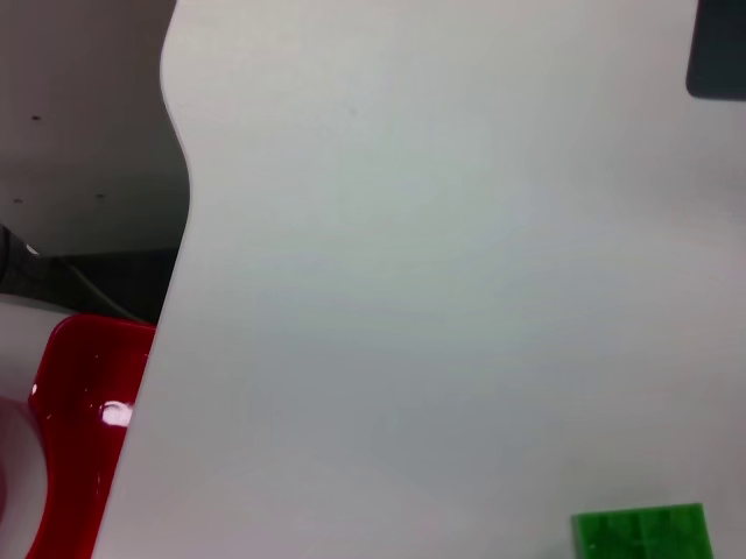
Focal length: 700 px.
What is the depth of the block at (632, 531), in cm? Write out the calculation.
Physical span ≈ 3.6 cm
Edge pixels: (572, 531), (706, 531)
Apparent span = 706 - 572 = 134 px
Distance = focal length * physical span / apparent span = 700 * 3.6 / 134 = 18.8 cm
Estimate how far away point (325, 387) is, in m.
0.208
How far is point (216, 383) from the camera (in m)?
0.209
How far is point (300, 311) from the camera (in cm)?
21.6
